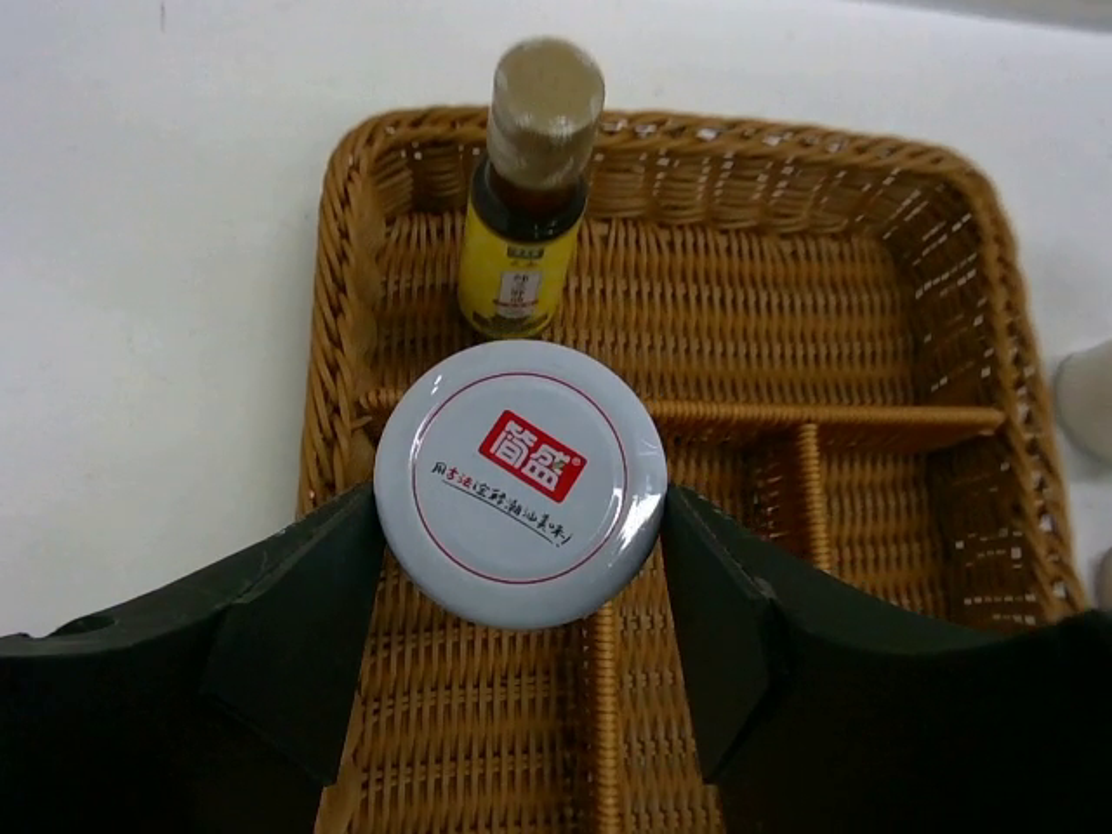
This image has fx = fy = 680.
Measured from the camera, the closer of the brown wicker tray at (805, 291) and the white-lidded jar at (523, 473) is the white-lidded jar.
The width of the white-lidded jar at (523, 473) is six centimetres.
